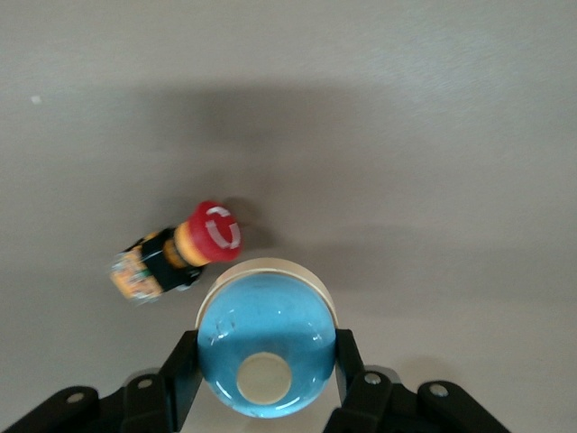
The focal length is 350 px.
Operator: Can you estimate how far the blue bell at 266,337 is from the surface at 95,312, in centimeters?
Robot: 19.5 cm.
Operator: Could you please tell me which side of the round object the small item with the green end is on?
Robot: Its end is red, not green; it's on the left.
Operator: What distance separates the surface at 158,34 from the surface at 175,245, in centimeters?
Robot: 11.8 cm.
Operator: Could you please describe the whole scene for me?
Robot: A black gripper holds a shiny, round blue object with a pale rim and a pale circle on it, above a plain grey surface. To its left lies a small object with a rounded red end, a black middle and a patterned, orange-toned end. Soft shadows fall across the surface.
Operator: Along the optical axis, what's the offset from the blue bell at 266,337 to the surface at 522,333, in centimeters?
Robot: 9.7 cm.
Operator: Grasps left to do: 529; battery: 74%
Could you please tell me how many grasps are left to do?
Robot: There are 529 grasps left to do.
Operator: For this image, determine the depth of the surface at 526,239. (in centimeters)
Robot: 20.4 cm.
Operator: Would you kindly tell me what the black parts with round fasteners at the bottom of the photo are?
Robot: They are the jaws of the gripper.
